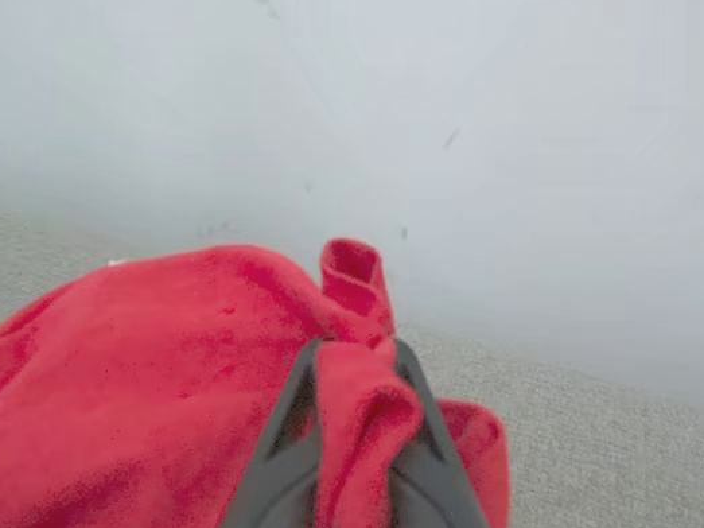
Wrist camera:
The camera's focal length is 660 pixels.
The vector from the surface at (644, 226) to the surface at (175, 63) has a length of 0.398 m.
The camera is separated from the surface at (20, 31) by 0.604 m.
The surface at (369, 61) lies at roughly 0.495 m from the camera.
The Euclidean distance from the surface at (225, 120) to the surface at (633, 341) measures 0.390 m.
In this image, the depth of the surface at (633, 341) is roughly 0.542 m.
